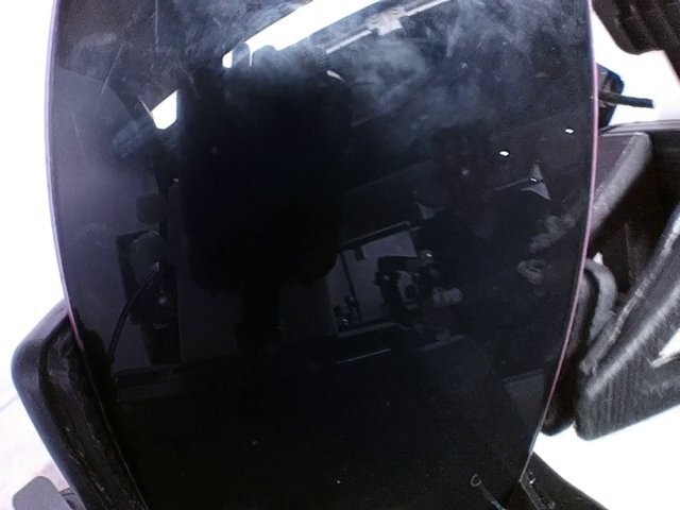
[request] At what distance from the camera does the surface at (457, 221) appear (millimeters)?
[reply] Looks like 51 mm.
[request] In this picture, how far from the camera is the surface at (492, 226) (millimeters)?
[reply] Its depth is about 51 mm.
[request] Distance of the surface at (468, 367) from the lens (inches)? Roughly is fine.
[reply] Estimated at 2 in.
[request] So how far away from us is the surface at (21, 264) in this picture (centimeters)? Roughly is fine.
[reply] The surface at (21, 264) sits about 38 cm away.
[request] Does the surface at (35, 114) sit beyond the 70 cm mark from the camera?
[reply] no
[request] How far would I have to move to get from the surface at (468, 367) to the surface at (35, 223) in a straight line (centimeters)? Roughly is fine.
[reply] My estimate is 53 cm.
